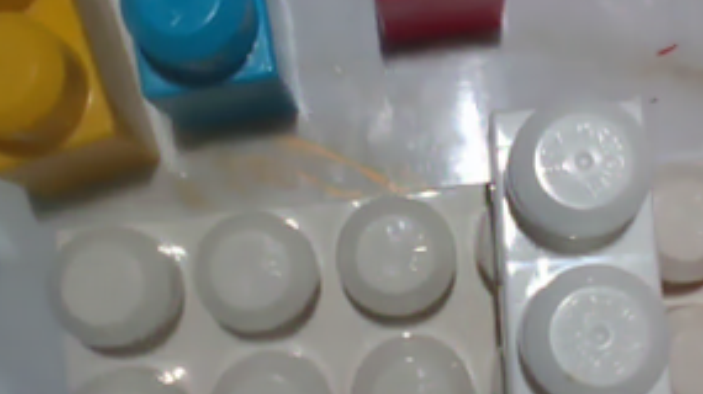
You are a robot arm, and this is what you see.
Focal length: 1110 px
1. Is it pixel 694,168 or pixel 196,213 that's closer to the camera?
pixel 694,168
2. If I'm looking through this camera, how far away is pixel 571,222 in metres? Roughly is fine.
0.20 m
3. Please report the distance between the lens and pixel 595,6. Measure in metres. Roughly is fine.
0.29 m
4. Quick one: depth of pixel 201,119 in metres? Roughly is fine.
0.28 m
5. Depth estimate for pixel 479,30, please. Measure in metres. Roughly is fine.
0.29 m
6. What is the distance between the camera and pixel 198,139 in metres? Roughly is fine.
0.29 m
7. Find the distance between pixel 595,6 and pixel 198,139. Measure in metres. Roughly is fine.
0.11 m
